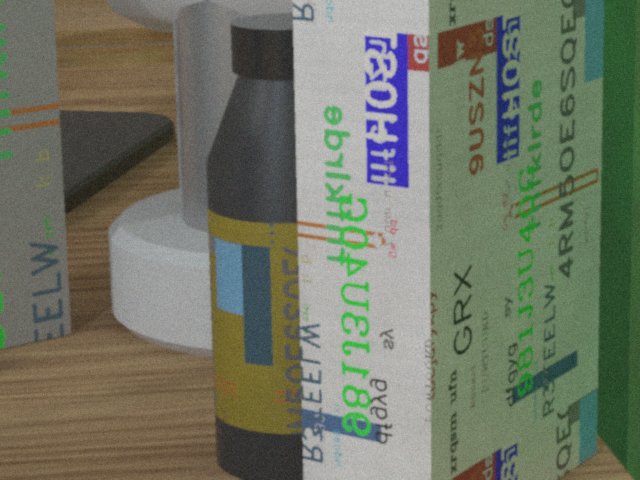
Along the viewing direction, how far away is the point at (573, 342)? No need to be exact. Tell me briefly.
=> Roughly 22 in from the viewpoint.
How far from the point at (125, 52) is the point at (267, 54)? No need to be exact. Tell me briefly.
=> Looks like 35 in.
I want to know how far the point at (202, 285) is from the point at (573, 342). No need to be exact. Tell me briefly.
=> Around 6 in, point to point.
